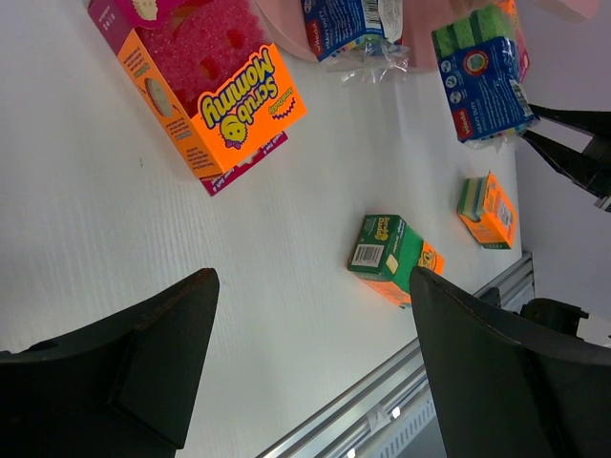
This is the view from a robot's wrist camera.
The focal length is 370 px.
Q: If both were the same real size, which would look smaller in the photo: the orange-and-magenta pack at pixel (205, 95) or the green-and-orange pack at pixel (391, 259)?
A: The green-and-orange pack.
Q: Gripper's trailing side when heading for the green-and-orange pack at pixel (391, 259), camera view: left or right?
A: Left.
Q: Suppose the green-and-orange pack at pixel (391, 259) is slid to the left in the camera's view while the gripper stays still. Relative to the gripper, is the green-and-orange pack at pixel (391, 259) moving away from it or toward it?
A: Toward it.
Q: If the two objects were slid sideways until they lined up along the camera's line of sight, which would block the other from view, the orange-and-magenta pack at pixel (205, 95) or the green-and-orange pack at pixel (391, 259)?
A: The orange-and-magenta pack.
